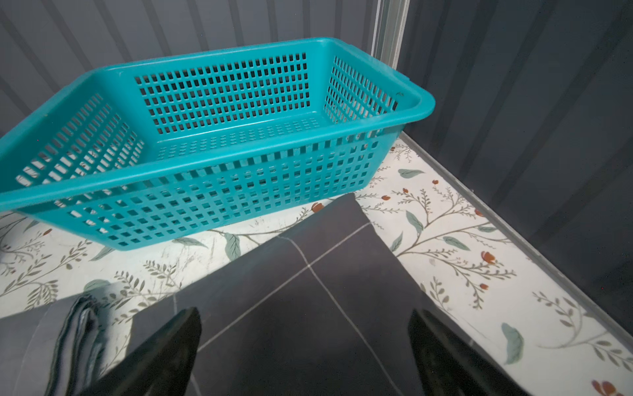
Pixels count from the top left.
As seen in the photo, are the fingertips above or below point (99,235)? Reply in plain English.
In the photo, the fingertips are below point (99,235).
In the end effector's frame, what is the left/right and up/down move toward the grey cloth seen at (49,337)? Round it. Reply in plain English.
To center the grey cloth seen at (49,337) on the tool axis, the gripper moves 18 centimetres left and 6 centimetres down.
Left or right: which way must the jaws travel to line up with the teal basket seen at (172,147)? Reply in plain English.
Relative to my fingers, the teal basket seen at (172,147) is on my left.
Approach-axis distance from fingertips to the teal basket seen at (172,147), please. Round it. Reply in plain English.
Measured along the approach axis, the fingertips are short of the teal basket seen at (172,147) by 28 centimetres.
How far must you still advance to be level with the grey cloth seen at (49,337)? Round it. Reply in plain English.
Moving straight along its axis, the tool tip reaches the level of the grey cloth seen at (49,337) after 3 centimetres.
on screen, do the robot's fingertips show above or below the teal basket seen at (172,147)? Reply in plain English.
In the image, the robot's fingertips are below the teal basket seen at (172,147).
